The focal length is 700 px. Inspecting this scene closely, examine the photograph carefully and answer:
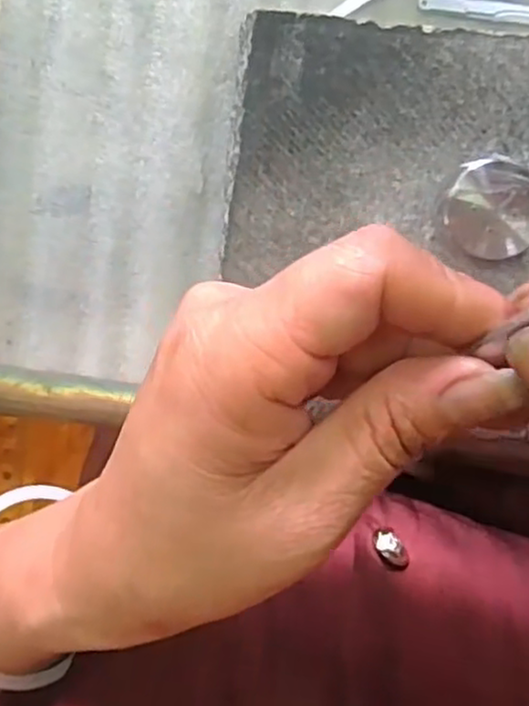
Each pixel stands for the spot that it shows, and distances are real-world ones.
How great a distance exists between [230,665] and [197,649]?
0.011 meters

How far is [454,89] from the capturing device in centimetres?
24.3

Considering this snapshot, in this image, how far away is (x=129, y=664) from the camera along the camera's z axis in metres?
0.221

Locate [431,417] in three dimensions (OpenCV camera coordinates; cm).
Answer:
(3.7, 1.4, 15.6)

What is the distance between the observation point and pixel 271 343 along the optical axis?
14.1cm

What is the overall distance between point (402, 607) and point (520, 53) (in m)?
0.193

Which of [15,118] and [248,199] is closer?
[248,199]

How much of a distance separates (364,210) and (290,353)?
0.128 metres

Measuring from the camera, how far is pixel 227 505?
0.152m

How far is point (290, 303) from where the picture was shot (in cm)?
14.3

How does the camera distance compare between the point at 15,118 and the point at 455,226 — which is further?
the point at 15,118

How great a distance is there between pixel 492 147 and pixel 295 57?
79 mm

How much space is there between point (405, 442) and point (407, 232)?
120 mm

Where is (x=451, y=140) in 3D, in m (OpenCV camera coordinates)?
(0.068, -0.078, 0.248)

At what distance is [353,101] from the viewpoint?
0.804ft

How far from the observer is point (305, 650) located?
0.219m

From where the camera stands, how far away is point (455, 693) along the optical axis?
0.213m

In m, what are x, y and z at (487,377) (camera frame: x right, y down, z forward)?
(0.047, 0.005, 0.149)

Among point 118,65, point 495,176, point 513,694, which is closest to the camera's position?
point 513,694

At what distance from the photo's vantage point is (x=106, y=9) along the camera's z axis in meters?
0.290

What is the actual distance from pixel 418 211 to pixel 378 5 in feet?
0.332

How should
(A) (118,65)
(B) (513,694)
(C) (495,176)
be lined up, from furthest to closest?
(A) (118,65) → (C) (495,176) → (B) (513,694)

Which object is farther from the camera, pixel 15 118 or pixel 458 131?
pixel 15 118
